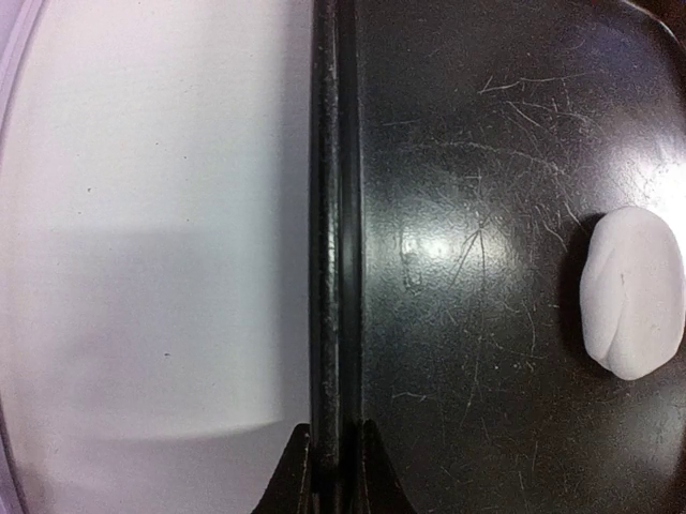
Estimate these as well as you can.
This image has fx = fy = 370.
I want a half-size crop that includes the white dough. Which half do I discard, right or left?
left
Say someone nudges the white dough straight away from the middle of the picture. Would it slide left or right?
right
